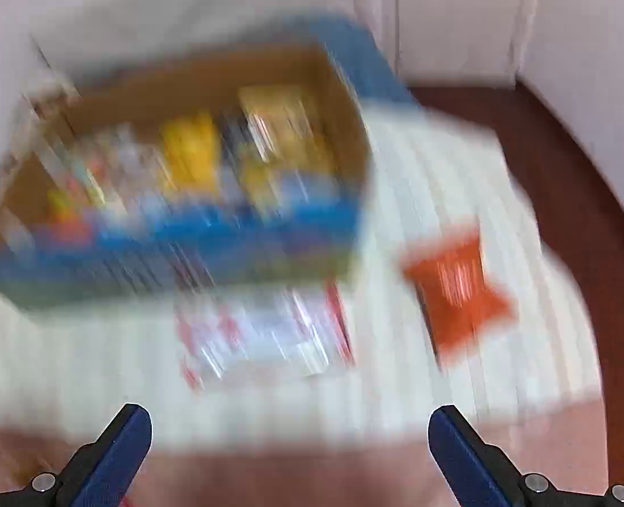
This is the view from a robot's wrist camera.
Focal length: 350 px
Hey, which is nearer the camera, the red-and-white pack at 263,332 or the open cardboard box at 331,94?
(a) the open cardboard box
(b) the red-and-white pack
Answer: b
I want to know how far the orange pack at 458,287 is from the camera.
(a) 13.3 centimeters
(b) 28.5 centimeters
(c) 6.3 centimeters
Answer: b
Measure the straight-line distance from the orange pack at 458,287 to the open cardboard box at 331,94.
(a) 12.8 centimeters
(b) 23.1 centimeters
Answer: b
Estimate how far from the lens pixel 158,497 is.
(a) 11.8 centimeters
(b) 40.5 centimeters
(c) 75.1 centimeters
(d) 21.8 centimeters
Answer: d
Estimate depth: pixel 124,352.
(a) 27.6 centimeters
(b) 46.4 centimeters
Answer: a
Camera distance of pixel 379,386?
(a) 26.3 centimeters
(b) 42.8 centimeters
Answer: a
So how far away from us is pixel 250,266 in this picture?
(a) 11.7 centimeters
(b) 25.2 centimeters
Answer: b
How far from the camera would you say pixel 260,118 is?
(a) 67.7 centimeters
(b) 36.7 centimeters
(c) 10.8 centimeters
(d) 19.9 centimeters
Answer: b
